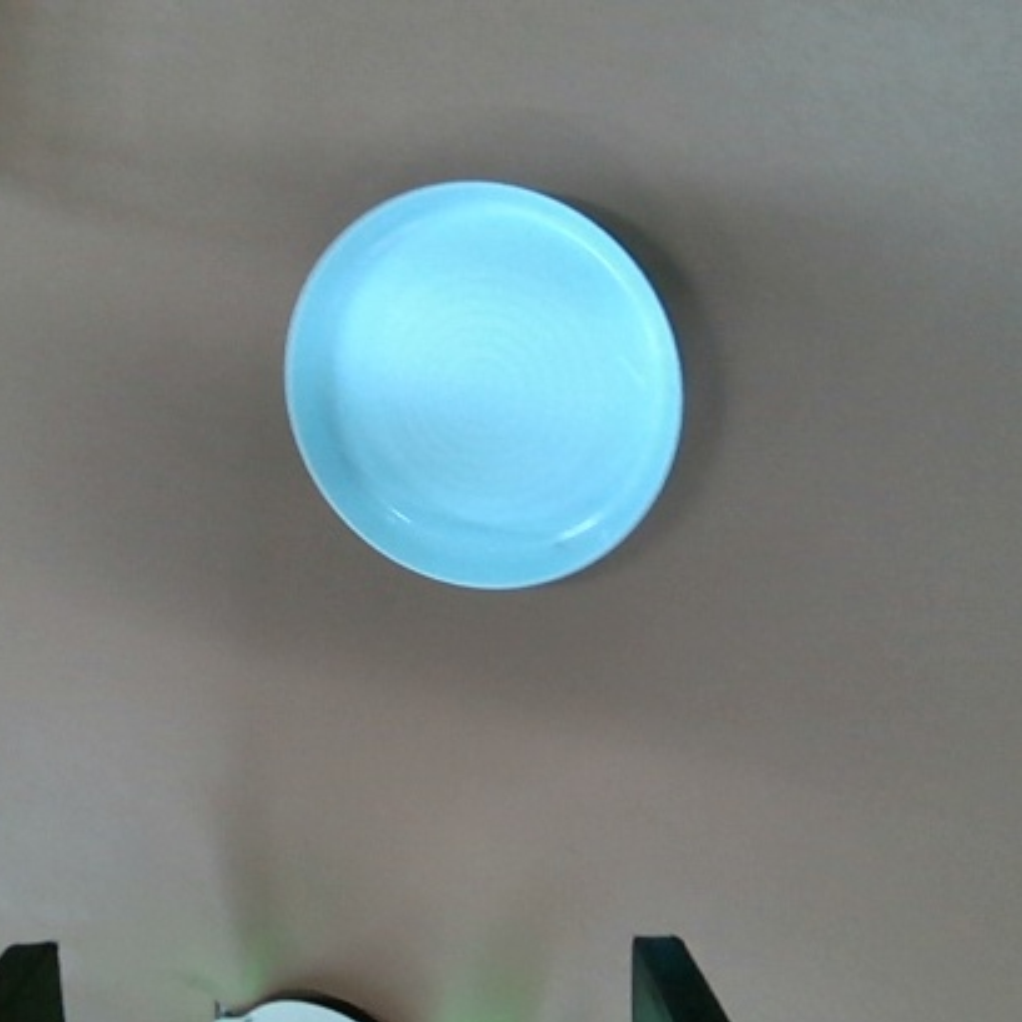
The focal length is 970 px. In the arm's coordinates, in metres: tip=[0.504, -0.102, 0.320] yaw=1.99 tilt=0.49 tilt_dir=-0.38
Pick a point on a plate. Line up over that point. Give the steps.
Plate: at (486, 383)
Going straight down, the gripper lands at: (634, 447)
Error right in the image ≈ -0.071 m
Error up in the image ≈ 0.023 m
Image right, in the arm's axes = (cos(yaw), sin(yaw)) = (cos(1.99), sin(1.99)) = (-0.407, 0.913)
Image up, in the arm's axes = (-sin(yaw), cos(yaw)) = (-0.913, -0.407)
Move = error right × image right + error up × image up = -0.071 × (-0.407, 0.913) + 0.023 × (-0.913, -0.407) = (0.008, -0.074) m
Target = tip + move = (0.504, -0.102) + (0.008, -0.074) = (0.512, -0.176) m
Distance to move = √(0.008² + (-0.074)²) = 0.074 m
Lined up before moving (within 0.02 m)? 0.074 ≥ 0.02, so no
